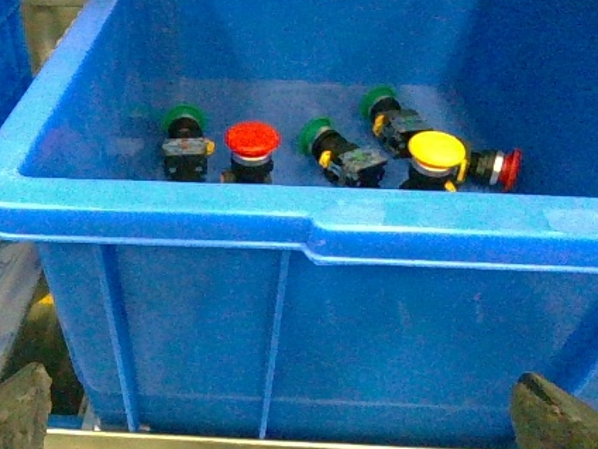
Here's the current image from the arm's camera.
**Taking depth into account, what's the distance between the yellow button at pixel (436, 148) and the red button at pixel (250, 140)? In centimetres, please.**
13.3 centimetres

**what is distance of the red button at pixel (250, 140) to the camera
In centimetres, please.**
40.9 centimetres

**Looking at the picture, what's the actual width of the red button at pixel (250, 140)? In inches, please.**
1.6 inches

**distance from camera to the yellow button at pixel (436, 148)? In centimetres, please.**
40.1 centimetres

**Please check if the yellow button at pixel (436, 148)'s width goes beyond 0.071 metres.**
no

